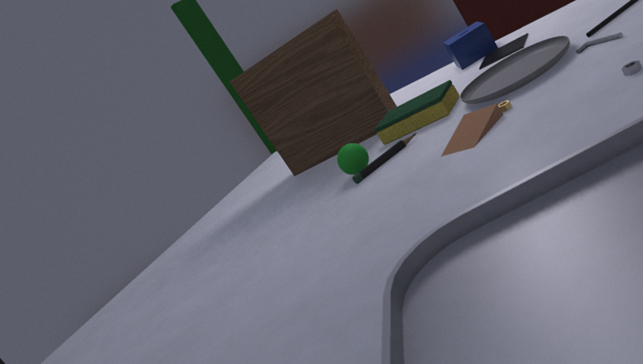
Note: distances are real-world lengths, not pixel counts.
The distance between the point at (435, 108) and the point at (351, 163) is 127 millimetres.
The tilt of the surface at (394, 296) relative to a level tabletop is 89 degrees.
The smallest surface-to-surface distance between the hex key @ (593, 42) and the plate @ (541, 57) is 10 millimetres.
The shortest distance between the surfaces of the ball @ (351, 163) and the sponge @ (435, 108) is 49 millimetres.
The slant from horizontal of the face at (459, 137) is 12 degrees.
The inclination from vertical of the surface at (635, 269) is 90 degrees.
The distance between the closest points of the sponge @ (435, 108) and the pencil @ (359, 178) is 30 millimetres.
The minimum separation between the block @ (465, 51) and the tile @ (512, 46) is 7 millimetres.
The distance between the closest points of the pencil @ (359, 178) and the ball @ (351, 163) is 11 millimetres.
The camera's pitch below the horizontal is 13 degrees.
